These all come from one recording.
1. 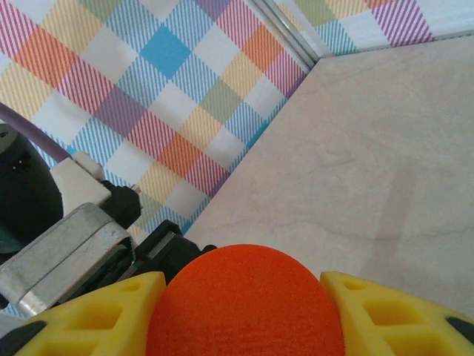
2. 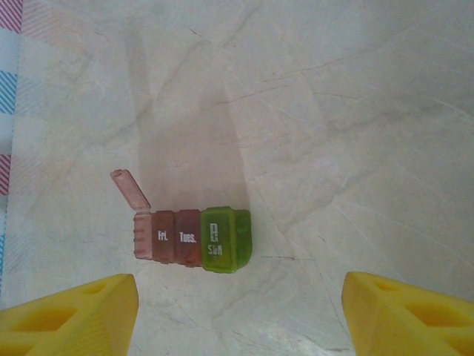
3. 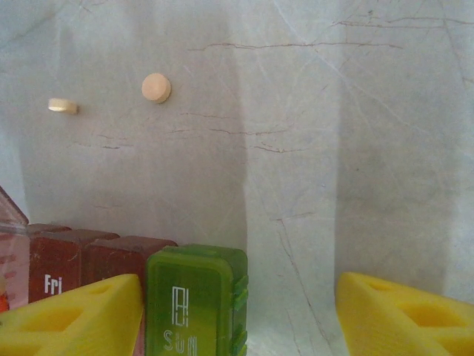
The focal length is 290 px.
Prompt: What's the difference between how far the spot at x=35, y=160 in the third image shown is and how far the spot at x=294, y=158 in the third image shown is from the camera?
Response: 4.8 cm

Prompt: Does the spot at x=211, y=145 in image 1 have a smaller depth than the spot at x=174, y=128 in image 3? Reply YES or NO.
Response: NO

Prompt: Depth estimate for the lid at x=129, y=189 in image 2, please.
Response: 23.6 cm

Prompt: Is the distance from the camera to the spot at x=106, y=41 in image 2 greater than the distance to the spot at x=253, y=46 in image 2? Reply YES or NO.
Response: YES

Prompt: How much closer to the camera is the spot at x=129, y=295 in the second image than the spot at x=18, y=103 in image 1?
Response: 51.4 cm

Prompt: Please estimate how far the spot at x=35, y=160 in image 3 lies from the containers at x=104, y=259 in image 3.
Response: 8.3 cm

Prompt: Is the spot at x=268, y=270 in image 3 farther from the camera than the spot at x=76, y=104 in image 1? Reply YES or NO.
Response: NO

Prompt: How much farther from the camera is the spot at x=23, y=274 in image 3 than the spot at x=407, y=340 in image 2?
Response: 5.1 cm

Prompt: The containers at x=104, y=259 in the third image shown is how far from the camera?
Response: 9.8 cm

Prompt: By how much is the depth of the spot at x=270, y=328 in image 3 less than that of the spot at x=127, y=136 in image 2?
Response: 20.6 cm

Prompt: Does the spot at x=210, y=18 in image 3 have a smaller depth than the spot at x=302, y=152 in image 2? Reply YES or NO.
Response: YES

